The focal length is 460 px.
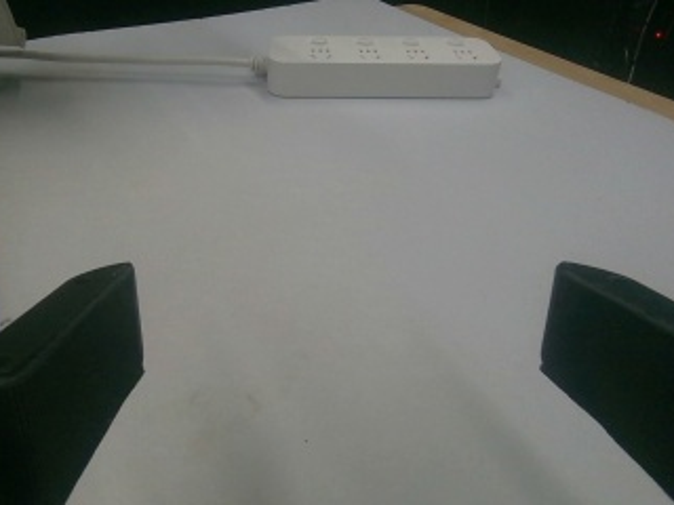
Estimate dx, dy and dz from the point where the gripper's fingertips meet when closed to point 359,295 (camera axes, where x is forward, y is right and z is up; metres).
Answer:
(0.116, 0.013, -0.015)

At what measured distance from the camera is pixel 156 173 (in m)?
0.291

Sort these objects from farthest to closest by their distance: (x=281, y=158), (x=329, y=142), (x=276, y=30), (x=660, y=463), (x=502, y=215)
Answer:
(x=276, y=30) > (x=329, y=142) > (x=281, y=158) > (x=502, y=215) > (x=660, y=463)

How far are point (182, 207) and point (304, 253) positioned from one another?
82mm

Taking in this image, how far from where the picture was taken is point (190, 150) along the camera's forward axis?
315 mm

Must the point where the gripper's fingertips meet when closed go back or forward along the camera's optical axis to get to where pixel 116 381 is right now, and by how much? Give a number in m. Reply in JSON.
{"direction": "back", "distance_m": 0.034}

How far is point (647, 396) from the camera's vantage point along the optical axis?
79 millimetres

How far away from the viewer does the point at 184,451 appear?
162 mm

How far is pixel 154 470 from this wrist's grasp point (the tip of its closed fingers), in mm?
104

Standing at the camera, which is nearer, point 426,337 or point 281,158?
point 426,337

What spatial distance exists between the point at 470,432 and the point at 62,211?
0.243m

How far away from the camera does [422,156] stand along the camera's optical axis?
33.4cm

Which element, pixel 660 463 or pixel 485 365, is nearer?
pixel 660 463

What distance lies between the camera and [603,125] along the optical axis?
15.52 inches

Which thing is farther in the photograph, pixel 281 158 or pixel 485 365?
pixel 281 158

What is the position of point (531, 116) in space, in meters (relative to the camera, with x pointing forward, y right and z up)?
(0.396, 0.160, 0.113)

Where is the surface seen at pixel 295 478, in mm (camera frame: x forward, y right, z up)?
(161, -15, -80)

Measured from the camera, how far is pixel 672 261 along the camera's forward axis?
0.271 meters

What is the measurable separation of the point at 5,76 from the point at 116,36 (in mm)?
133

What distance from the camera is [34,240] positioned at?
0.765 ft

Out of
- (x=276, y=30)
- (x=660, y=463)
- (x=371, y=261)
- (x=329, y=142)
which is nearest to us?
(x=660, y=463)

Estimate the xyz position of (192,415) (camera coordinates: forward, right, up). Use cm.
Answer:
(17.3, -5.6, -6.3)

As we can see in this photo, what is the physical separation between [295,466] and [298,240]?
4.86 inches

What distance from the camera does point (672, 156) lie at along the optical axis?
36.4 centimetres

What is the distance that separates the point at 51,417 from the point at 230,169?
10.09 inches

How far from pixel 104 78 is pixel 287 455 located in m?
0.373

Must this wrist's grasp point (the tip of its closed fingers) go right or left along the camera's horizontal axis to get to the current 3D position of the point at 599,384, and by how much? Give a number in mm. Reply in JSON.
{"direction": "right", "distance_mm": 49}
